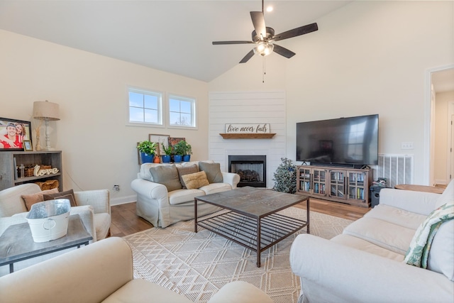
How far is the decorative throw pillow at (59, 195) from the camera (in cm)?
200.0
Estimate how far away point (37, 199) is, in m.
1.798
